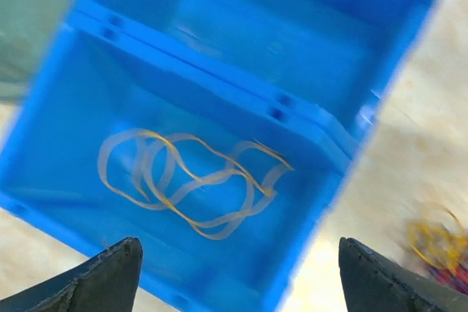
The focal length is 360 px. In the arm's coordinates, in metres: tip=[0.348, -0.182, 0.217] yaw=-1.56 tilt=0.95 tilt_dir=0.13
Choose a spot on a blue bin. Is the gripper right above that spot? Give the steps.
Blue bin: pixel (114, 87)
Spot straight below the gripper: (275, 236)
Error right in the picture ≈ -0.146 m
Error up in the picture ≈ 0.139 m
Picture right, in the arm's axes = (cos(yaw), sin(yaw)) = (cos(-1.56), sin(-1.56)) = (0.011, -1.000)
Picture up, in the arm's axes = (-sin(yaw), cos(yaw)) = (1.000, 0.011)
Move = error right × picture right + error up × picture up = -0.146 × (0.011, -1.000) + 0.139 × (1.000, 0.011) = (0.137, 0.148) m
Target = tip + move = (0.348, -0.182) + (0.137, 0.148) = (0.485, -0.034) m
Length of the move = √(0.137² + 0.148²) = 0.202 m
Lined up (within 0.02 m)? 0.202 ≥ 0.02, so no
